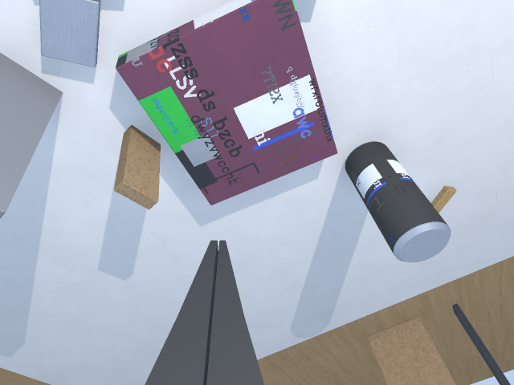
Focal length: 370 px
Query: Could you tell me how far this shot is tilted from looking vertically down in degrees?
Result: 43
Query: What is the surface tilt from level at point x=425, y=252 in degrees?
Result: 0
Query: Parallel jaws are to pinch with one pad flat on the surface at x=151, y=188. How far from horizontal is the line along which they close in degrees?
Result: 0
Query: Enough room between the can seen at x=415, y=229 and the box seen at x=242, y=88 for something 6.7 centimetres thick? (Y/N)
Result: N
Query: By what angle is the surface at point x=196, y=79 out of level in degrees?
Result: 0
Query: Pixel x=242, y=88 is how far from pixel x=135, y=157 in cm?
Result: 11.0
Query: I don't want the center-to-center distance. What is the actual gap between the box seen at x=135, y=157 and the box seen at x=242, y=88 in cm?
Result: 1.5
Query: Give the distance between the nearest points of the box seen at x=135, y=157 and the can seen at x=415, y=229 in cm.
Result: 20.4
